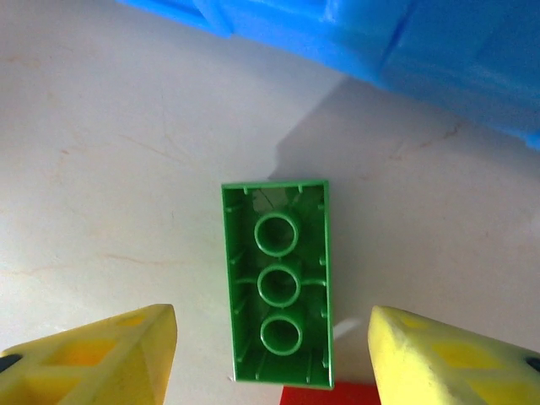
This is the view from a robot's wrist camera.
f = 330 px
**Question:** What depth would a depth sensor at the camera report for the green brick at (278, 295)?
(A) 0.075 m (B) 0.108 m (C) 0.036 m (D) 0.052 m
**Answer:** (B) 0.108 m

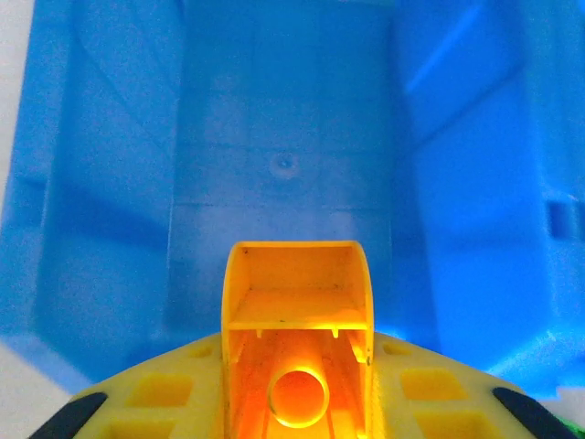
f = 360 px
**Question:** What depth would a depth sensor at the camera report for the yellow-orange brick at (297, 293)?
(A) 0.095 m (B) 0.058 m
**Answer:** (A) 0.095 m

